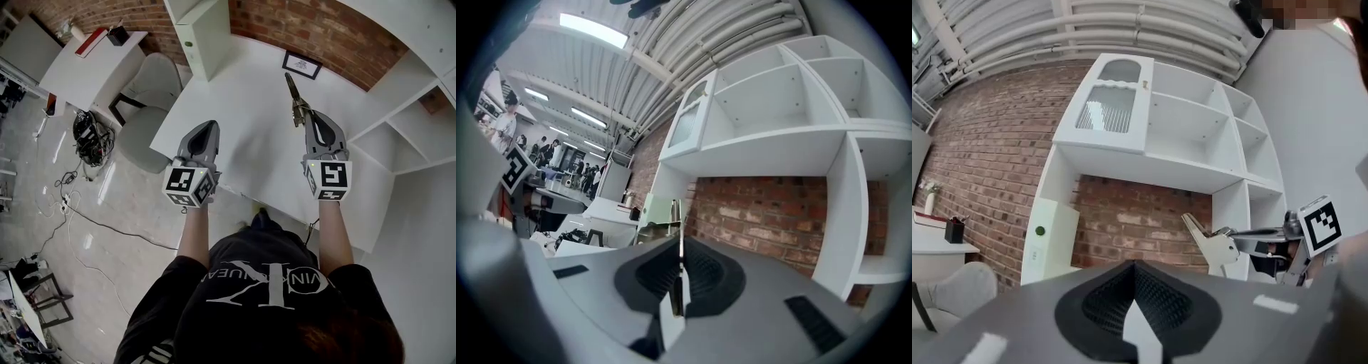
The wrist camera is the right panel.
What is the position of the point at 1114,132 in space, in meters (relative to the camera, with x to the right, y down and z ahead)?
(-0.080, -0.159, 0.422)

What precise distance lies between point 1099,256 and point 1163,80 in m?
1.056

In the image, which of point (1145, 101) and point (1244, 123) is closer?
point (1145, 101)

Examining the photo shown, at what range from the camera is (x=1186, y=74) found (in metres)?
0.698

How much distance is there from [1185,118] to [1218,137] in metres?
0.203

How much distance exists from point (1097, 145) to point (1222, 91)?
807 mm

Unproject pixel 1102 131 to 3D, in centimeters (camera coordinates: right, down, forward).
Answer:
(-11.7, -16.3, 41.9)

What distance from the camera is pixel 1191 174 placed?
50.2cm

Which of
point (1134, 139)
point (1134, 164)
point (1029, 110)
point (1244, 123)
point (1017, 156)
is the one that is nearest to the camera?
point (1134, 139)

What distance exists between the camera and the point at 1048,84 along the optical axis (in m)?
0.935

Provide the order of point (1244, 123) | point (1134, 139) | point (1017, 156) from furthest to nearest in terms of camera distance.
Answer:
point (1017, 156)
point (1244, 123)
point (1134, 139)

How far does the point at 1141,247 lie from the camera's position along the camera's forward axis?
0.619m

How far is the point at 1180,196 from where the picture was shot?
735mm

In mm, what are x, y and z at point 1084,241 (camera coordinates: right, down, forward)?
(-267, 285, 591)

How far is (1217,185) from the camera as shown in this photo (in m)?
0.569

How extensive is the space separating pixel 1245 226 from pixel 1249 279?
431mm

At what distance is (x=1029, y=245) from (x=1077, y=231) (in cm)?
33.5

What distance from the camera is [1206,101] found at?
80.7 cm

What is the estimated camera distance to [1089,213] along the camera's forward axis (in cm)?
64.0

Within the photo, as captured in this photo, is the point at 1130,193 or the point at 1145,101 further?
the point at 1130,193

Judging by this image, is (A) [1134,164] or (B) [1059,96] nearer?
(A) [1134,164]

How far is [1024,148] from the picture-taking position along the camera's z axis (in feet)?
2.312

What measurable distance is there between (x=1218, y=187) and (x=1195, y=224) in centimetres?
41.7
